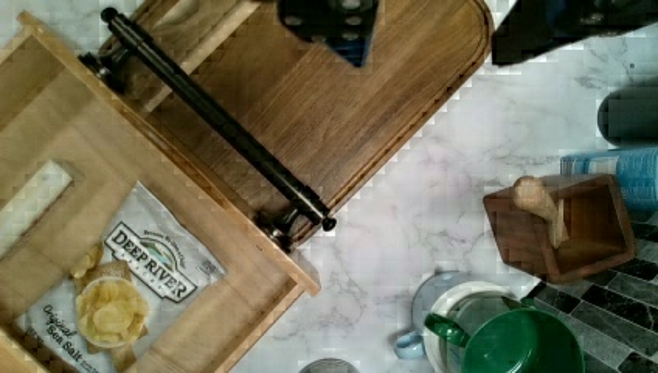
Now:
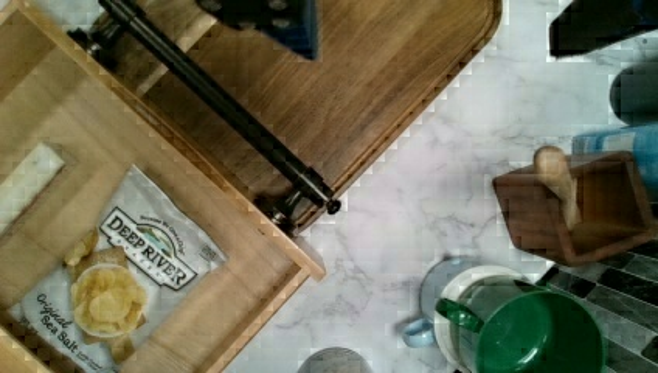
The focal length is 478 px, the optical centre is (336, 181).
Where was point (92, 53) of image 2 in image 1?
[102, 78]
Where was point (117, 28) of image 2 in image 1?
[125, 53]
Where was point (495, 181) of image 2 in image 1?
[485, 199]
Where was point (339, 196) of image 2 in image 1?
[335, 213]
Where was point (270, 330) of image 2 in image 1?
[267, 341]
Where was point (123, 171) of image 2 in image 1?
[128, 187]
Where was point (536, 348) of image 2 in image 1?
[520, 363]
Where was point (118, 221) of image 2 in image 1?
[123, 235]
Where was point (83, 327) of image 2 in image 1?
[87, 337]
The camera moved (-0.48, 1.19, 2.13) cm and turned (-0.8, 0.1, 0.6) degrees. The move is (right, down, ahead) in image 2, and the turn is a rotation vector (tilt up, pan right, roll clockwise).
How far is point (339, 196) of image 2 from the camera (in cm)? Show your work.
In image 1: (335, 213)
Lens distortion: small
Corrected for the turn = (335, 213) rotated by (0.8, -0.1, -0.6) degrees = (334, 206)
Parallax in y = 206 - 196 = 10 px
Pixels from centre = 206 - 181 = 25 px
Depth = (focal length * move down - pixels from centre * move ahead) / parallax = (478 * 1.19 - 25 * 2.13) / 10 = (568.82 - 53.25) / 10 = 515.57 / 10 = 51.6 cm
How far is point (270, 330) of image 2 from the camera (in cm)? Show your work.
In image 1: (267, 341)
Lens distortion: small
Corrected for the turn = (267, 341) rotated by (0.8, -0.1, -0.6) degrees = (268, 334)
Parallax in y = 334 - 330 = 4 px, too small to triangulate
Estimated depth ≈ 53.4 cm
